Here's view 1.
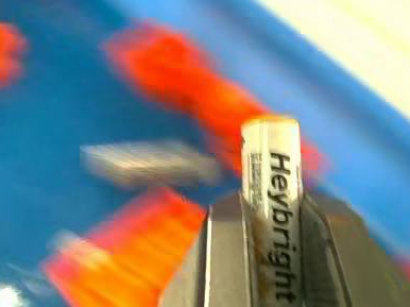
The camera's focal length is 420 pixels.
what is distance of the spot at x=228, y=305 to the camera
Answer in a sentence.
It's 2.4 inches away.
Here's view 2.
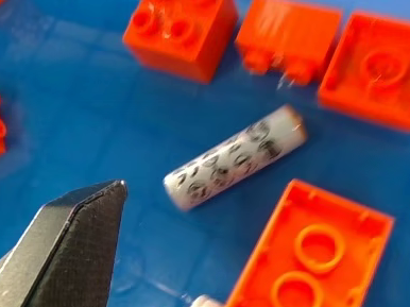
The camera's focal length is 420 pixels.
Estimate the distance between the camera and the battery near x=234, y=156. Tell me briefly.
About 5.3 inches from the camera.
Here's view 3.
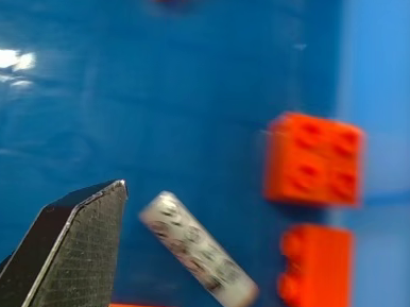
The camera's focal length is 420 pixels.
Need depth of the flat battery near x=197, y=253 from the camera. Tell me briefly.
About 5.4 inches from the camera.
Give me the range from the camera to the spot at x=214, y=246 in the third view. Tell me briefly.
Looks like 5.6 inches.
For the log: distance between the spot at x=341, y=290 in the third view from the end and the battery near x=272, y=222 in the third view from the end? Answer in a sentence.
It comes to 1.1 inches.
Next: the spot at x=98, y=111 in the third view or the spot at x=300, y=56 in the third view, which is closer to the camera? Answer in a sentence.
The spot at x=98, y=111 in the third view sits closer.
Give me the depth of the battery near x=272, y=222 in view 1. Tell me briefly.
Around 3.4 inches.
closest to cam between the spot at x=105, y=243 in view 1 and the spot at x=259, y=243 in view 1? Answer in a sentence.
It's the spot at x=259, y=243 in view 1.
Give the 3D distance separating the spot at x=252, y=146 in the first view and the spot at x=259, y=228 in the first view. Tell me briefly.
Roughly 0.7 inches.
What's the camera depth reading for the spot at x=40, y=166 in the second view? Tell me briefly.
Approximately 6.5 inches.
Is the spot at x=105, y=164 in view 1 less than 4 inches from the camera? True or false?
false
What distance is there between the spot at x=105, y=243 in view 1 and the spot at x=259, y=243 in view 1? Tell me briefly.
Looks like 3.7 inches.
